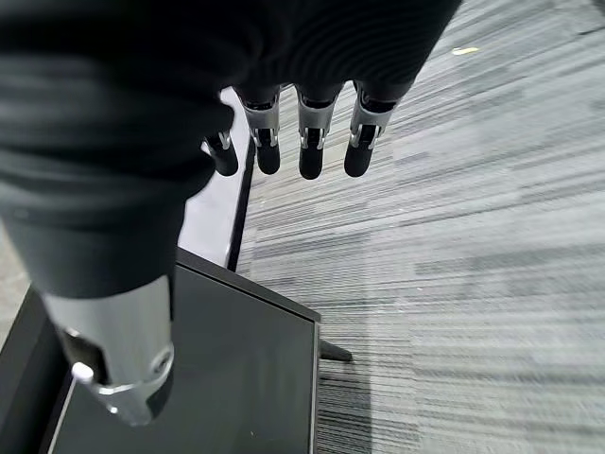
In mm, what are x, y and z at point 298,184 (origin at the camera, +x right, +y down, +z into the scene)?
(31, -191, 1005)

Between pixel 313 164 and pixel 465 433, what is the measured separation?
1.839 feet

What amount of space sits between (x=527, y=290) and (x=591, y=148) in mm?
308

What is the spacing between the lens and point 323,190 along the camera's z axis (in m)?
0.925

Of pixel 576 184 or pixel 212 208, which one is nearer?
pixel 576 184

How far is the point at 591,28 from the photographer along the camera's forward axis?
65.0cm

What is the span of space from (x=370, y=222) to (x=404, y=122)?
12.58 inches

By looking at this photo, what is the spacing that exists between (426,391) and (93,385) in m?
0.617

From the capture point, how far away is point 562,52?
66.8 centimetres

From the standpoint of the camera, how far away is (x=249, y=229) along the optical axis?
3.489 feet

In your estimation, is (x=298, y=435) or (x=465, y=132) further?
(x=465, y=132)

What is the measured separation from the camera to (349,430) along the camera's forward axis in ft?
1.980

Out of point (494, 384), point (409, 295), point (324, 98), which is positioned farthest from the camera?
point (409, 295)

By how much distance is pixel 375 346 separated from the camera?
641 mm

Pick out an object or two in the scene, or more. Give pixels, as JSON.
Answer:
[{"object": "dark cabinet", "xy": [190, 379]}]

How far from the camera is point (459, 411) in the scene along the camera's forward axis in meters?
0.514

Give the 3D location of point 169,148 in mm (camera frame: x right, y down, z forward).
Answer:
(-23, -18, 58)

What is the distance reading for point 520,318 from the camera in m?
0.518
